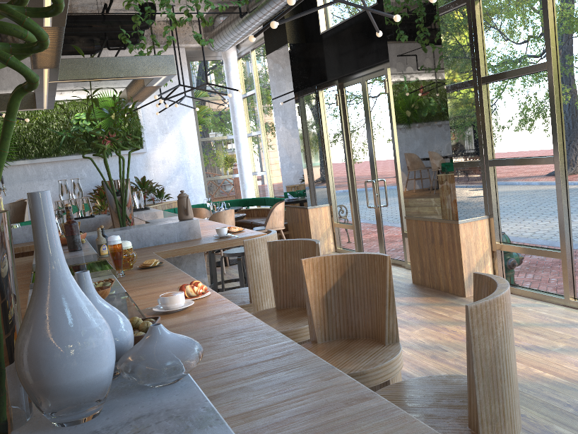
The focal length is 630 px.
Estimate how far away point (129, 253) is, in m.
3.625
